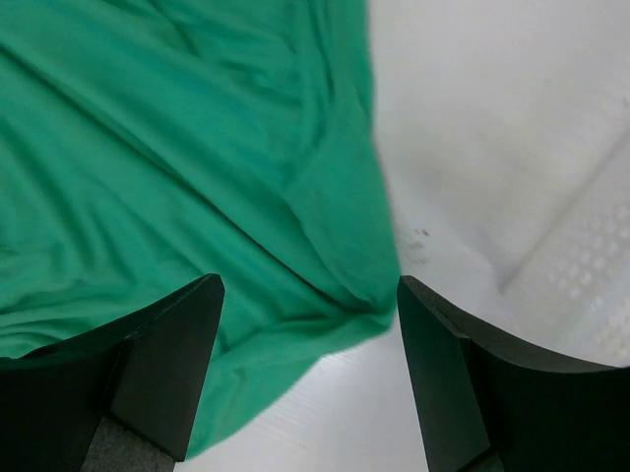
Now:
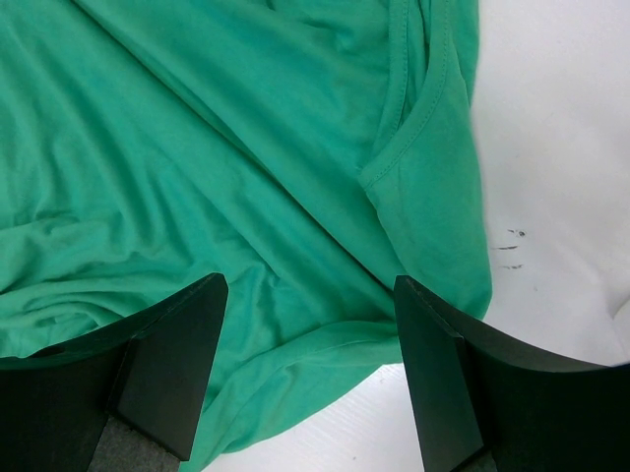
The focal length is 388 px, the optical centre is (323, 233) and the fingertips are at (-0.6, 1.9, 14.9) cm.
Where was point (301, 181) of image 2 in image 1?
[233, 202]
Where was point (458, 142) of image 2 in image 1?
[363, 160]
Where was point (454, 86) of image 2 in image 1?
[355, 114]
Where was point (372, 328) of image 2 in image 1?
[309, 327]
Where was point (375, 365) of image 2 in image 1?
[314, 359]
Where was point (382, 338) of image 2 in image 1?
[318, 335]
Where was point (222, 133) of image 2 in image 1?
[158, 163]
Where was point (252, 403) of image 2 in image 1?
[205, 408]
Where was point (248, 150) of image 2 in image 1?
[182, 177]
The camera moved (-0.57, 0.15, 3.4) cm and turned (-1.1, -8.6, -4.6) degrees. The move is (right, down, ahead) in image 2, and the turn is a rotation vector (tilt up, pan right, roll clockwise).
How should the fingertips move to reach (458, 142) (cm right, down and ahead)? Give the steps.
In image 1: (363, 160)
Lens distortion: small
Corrected for the turn = (363, 160) rotated by (1.1, 8.6, 4.6) degrees = (430, 156)
Disparity in x = 430 − 458 = -28 px
Pixels from centre = 430 − 323 = 107 px
Depth = (focal length × move right − pixels from centre × move ahead) / disparity = (388 × (-0.57) − 107 × 3.4) / (-28) = (-221.16 − 363.8) / (-28) = -584.96 / (-28) = 20.9 cm
Right of the camera = (x − centre x) × depth / focal length = (458 − 323) × 20.9 / 388 = 7.3 cm
Down from the camera = (y − centre y) × depth / focal length = (142 − 233) × 20.9 / 388 = -4.9 cm
From the fingertips = (right, down, depth) − fingertips = (7.3, -4.9, 20.9) − (-0.6, 1.9, 14.9) = (7.9, -6.8, 6.0) cm
Between the fingers? no
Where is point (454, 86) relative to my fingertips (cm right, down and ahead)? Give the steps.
In image 1: (355, 114)
Lens distortion: small
Corrected for the turn = (355, 114) rotated by (1.1, 8.6, 4.6) degrees = (425, 108)
Disparity in x = 425 − 454 = -29 px
Pixels from centre = 425 − 323 = 102 px
Depth = (focal length × move right − pixels from centre × move ahead) / disparity = (388 × (-0.57) − 102 × 3.4) / (-29) = (-221.16 − 346.8) / (-29) = -567.96 / (-29) = 19.6 cm
Right of the camera = (x − centre x) × depth / focal length = (454 − 323) × 19.6 / 388 = 6.6 cm
Down from the camera = (y − centre y) × depth / focal length = (86 − 233) × 19.6 / 388 = -7.4 cm
From the fingertips = (right, down, depth) − fingertips = (6.6, -7.4, 19.6) − (-0.6, 1.9, 14.9) = (7.2, -9.3, 4.7) cm
Between the fingers? no
